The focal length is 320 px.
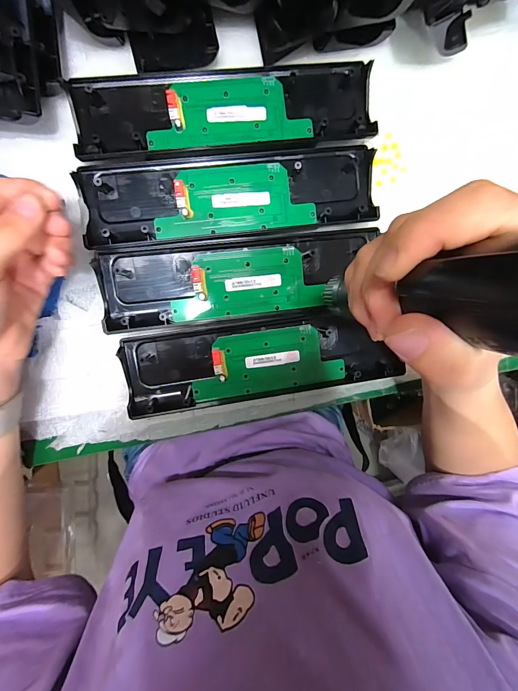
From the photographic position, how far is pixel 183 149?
0.268 meters

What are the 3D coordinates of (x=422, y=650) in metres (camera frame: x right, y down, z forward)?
(0.088, 0.164, 0.172)

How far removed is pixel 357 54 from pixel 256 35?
0.299ft

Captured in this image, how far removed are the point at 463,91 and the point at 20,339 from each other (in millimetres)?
429

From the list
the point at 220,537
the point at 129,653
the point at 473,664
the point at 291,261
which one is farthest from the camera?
the point at 291,261

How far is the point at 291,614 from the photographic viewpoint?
191mm

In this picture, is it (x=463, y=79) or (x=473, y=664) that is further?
(x=463, y=79)

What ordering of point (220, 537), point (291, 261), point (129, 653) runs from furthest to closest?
point (291, 261) → point (220, 537) → point (129, 653)

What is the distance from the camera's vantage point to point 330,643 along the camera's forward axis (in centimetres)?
17.5

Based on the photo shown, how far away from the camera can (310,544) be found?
0.736 feet

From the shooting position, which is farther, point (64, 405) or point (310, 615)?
point (64, 405)

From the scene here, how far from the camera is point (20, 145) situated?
0.257 meters

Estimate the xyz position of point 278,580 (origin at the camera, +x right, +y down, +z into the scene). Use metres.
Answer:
(0.013, 0.155, 0.212)

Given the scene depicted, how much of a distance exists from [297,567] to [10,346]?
240 millimetres

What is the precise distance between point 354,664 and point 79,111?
0.415 meters

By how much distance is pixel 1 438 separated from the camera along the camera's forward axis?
0.227 meters

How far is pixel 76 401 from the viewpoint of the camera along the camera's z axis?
282mm

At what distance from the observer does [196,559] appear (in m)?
0.230

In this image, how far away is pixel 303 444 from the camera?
39.4 cm

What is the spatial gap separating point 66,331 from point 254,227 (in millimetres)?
183

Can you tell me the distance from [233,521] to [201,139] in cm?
31.3

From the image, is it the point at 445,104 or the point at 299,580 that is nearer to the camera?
the point at 299,580

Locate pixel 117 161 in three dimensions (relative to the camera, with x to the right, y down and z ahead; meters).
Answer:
(-0.116, -0.150, 0.262)
